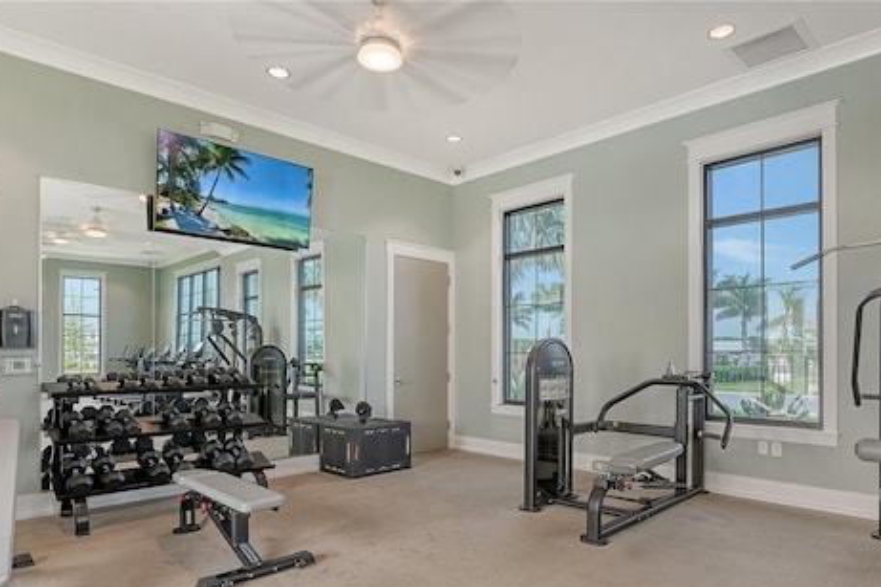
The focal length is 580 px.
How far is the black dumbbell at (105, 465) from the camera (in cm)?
460.5
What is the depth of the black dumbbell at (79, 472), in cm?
446.1
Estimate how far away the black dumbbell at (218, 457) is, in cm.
507.8
